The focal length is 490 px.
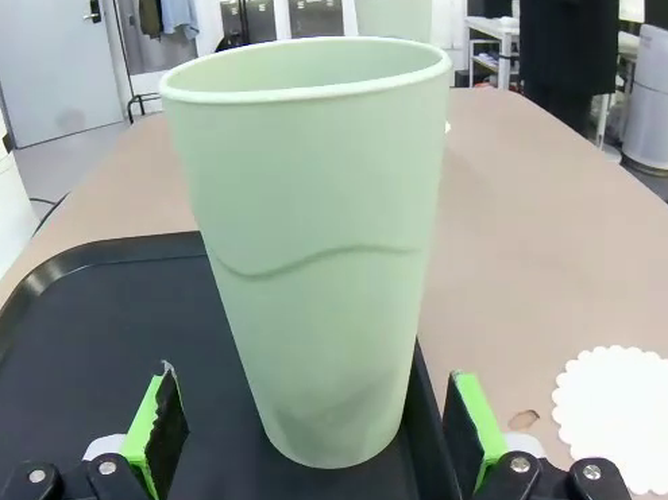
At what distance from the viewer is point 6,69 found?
10.579 ft

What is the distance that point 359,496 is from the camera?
0.595ft

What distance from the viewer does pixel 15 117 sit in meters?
3.467

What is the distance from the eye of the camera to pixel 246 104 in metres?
0.102

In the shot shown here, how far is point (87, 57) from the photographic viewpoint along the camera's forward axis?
11.051 ft

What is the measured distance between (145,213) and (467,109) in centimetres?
42.4

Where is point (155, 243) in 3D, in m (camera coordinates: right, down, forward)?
(-0.130, -0.005, 0.343)

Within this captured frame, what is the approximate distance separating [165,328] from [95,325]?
0.049 meters

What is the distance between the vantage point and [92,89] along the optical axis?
11.551 feet

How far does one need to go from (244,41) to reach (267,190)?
374.4 centimetres

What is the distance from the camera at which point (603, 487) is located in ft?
0.259

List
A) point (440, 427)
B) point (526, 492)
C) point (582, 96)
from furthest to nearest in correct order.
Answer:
point (582, 96)
point (440, 427)
point (526, 492)

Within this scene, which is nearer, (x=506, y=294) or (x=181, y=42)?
(x=506, y=294)

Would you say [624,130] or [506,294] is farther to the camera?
[624,130]

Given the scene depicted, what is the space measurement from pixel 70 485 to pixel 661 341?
0.967ft

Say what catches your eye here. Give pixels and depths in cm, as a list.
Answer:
- black tray (46, 373): 24.2 cm
- beige table (547, 251): 32.8 cm
- empty lacy white coaster (622, 417): 20.3 cm
- pale mint-green cup (309, 237): 12.2 cm

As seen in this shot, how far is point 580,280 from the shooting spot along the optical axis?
0.296 metres

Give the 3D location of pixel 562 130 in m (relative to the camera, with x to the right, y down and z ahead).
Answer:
(0.282, -0.147, 0.548)
